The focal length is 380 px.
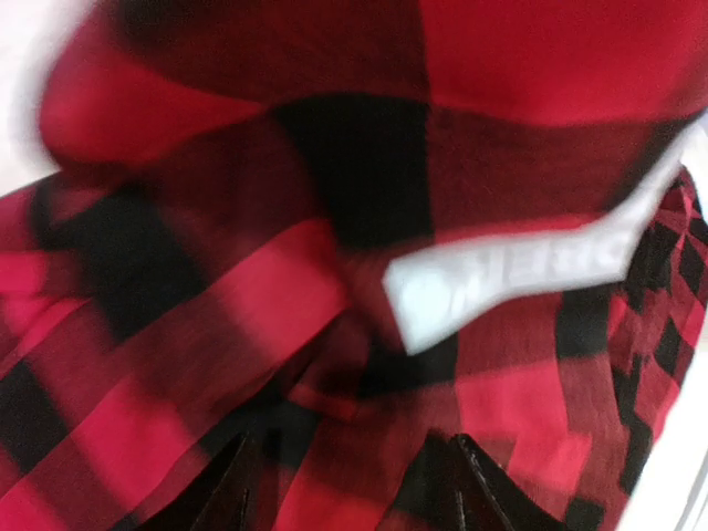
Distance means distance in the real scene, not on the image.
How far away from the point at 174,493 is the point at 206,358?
0.180ft

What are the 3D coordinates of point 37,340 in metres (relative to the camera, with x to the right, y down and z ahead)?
(-0.133, 0.034, 0.118)

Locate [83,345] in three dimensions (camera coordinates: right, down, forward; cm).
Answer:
(-10.8, 3.5, 12.2)

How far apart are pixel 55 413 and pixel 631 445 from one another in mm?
252

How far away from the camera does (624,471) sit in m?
0.12

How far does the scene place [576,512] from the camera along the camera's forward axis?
0.377ft

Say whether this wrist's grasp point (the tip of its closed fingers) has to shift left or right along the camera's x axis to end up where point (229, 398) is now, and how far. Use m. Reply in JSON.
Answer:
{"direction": "left", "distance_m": 0.045}

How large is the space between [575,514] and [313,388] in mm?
126

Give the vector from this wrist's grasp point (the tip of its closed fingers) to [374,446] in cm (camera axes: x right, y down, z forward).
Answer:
(0.8, 1.6, 3.4)

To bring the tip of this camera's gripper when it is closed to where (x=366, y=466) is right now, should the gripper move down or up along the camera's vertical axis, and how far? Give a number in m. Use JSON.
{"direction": "down", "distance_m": 0.023}

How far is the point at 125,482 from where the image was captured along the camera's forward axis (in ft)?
0.36

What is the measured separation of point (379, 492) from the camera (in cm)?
12.1

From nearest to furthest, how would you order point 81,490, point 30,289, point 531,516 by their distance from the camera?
point 531,516
point 81,490
point 30,289

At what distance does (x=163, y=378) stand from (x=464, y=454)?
109 millimetres

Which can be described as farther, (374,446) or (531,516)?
(374,446)

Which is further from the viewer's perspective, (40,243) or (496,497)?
(40,243)

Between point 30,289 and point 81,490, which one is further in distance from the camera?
point 30,289

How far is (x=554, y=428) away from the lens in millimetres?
128

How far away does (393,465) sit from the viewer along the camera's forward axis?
12.4 cm

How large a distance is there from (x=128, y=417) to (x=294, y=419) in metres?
0.07

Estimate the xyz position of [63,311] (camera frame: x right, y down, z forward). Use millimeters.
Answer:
(-121, 22, 125)

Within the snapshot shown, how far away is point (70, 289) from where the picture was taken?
128 mm

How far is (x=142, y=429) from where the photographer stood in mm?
118

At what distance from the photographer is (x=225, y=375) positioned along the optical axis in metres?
0.13

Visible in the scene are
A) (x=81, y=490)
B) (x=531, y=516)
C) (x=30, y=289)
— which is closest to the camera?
(x=531, y=516)

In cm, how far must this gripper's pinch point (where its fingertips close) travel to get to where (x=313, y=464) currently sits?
4.0

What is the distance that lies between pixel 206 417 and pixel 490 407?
107 mm
